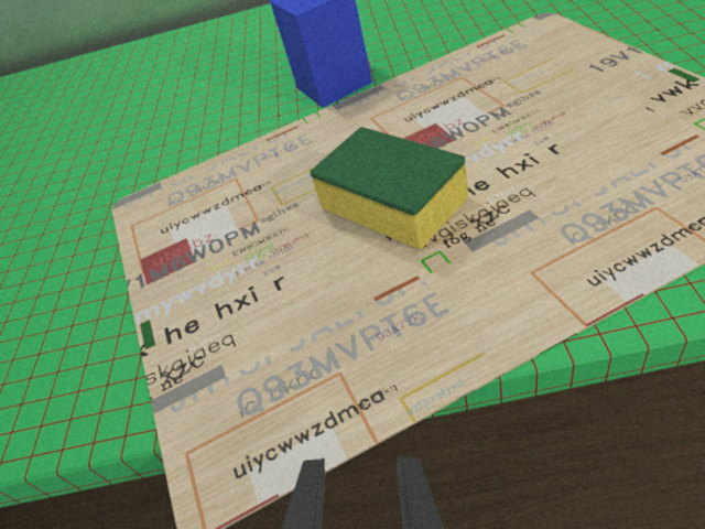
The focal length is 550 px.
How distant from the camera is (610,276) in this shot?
33.3cm

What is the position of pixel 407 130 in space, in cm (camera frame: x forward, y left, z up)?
(48.2, -4.8, 11.8)

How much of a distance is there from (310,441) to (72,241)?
12.13 inches

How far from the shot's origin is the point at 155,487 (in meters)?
1.270

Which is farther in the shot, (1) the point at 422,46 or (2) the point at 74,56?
(2) the point at 74,56

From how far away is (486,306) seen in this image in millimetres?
337

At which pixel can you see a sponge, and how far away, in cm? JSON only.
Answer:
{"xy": [391, 185], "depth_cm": 37.5}

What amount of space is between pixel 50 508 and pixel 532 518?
1091 millimetres

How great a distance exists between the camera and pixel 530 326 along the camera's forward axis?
0.321m

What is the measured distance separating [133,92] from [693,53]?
0.592m

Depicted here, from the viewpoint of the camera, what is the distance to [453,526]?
1078mm

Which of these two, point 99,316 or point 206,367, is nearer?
point 206,367

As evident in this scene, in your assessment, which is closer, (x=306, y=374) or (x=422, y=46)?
(x=306, y=374)

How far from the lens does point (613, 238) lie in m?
0.352

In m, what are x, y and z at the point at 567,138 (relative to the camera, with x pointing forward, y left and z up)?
(0.429, -0.169, 0.099)

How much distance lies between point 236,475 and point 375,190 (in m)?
0.199

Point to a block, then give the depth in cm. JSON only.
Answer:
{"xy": [323, 46], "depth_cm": 50.6}

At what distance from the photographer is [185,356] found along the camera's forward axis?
1.185 ft

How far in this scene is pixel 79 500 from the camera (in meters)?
1.288
